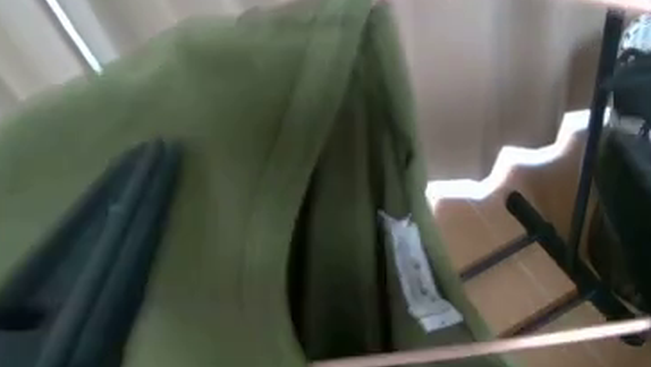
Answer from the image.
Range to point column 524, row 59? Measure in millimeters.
Roughly 1017 mm from the viewpoint.
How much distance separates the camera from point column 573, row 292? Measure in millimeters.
That's 1124 mm.
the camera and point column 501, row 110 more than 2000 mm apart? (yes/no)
no
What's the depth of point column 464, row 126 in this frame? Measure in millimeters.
About 1080 mm from the camera.
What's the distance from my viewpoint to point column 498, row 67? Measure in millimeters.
1005 mm from the camera.
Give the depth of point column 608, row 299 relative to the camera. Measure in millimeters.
Estimated at 1090 mm.
